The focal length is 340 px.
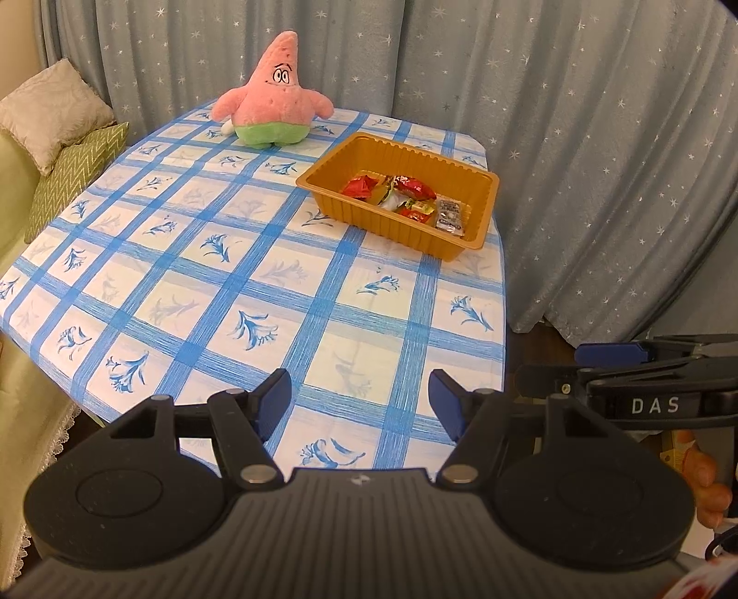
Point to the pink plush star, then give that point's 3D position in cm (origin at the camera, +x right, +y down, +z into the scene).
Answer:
(272,104), at (-16.6, -35.5, 56.9)

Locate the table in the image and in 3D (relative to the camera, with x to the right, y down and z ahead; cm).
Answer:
[286, 295], at (-9.0, 0.5, 41.8)

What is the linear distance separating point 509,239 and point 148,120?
4.833 ft

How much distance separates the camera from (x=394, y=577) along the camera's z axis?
0.036 meters

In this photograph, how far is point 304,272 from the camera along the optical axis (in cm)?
44.6

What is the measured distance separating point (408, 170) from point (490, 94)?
17.23 inches

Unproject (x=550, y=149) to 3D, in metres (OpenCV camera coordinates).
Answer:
(0.561, -0.420, 0.841)

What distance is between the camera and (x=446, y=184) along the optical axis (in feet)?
1.887

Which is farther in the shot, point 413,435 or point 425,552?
point 413,435

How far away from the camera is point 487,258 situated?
499 mm

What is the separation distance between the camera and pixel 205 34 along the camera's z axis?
76.4 cm

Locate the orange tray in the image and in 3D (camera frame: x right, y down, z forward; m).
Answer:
(480, 184), at (0.208, -0.185, 0.551)

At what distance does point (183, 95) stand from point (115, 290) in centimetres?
92.9

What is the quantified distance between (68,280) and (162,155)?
1.212 feet

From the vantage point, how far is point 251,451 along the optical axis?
0.218 feet

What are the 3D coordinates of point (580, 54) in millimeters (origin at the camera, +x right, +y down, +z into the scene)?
(584, -629, 606)

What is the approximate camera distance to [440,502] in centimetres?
5.2

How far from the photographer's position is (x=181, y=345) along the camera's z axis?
35.3 cm

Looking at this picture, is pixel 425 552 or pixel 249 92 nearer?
pixel 425 552

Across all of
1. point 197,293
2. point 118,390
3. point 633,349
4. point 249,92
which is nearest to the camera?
point 633,349
